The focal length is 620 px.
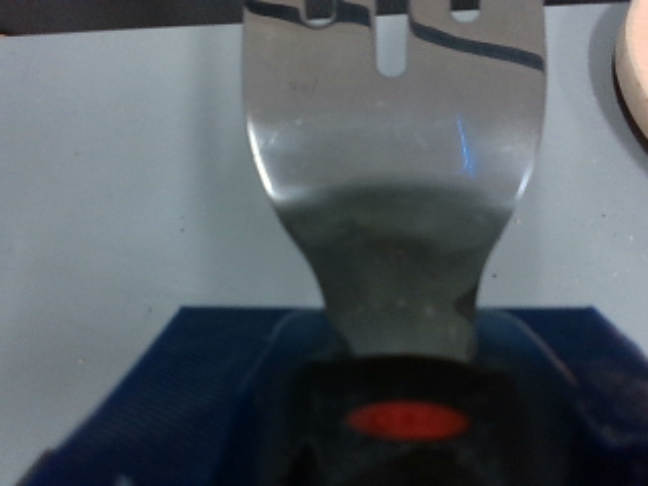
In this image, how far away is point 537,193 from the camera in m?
0.164

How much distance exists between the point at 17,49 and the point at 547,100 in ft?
0.496

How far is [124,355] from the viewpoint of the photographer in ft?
0.463

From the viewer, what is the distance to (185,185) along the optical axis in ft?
0.525

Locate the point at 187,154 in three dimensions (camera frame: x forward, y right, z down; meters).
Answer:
(0.164, -0.039, -0.023)

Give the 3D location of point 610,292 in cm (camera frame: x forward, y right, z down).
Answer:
(15.3, 6.8, 1.2)

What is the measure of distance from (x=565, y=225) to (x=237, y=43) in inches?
4.13

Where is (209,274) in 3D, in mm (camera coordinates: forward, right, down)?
(150, -30, 8)

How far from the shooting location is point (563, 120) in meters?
0.175

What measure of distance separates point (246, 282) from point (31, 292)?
50mm

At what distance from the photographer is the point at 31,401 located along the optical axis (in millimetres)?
136

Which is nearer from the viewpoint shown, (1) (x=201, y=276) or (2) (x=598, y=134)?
(1) (x=201, y=276)

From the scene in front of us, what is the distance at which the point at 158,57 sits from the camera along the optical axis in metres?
0.177

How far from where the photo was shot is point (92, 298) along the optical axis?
0.480ft

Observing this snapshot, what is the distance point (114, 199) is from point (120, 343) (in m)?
0.038

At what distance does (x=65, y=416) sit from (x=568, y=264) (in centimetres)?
12.3

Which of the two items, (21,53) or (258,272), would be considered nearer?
(258,272)

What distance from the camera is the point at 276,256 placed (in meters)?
0.153

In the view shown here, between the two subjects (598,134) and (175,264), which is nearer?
(175,264)

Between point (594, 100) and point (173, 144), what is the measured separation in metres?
0.119

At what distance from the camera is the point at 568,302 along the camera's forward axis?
151 millimetres
